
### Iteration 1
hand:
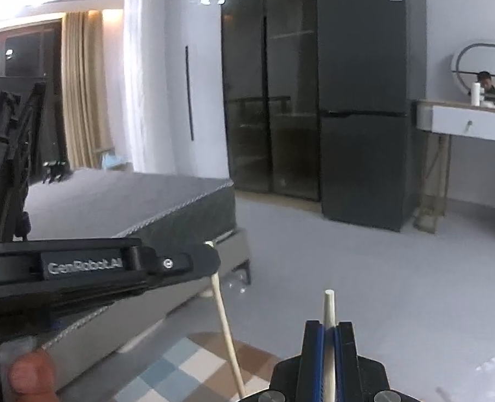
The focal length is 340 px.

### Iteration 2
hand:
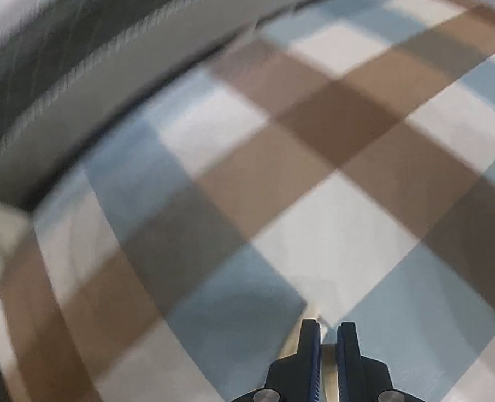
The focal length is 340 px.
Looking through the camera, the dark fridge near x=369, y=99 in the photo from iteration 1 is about 1.6 metres away.
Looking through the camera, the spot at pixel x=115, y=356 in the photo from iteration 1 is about 1.0 metres away.
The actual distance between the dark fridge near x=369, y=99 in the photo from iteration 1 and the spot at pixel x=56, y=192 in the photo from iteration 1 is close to 1.7 metres.
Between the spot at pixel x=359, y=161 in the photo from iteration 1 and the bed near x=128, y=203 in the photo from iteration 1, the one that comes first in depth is the bed near x=128, y=203 in the photo from iteration 1.
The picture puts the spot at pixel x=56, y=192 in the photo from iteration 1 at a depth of 1.7 metres.
